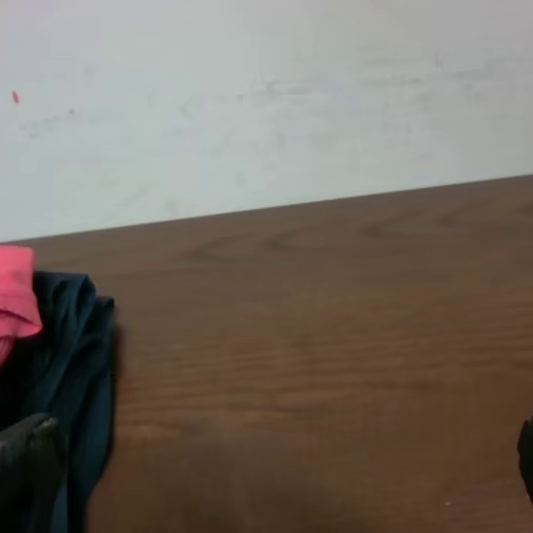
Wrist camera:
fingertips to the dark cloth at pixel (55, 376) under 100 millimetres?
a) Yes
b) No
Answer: b) No
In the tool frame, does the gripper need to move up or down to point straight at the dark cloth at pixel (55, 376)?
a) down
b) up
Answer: a) down
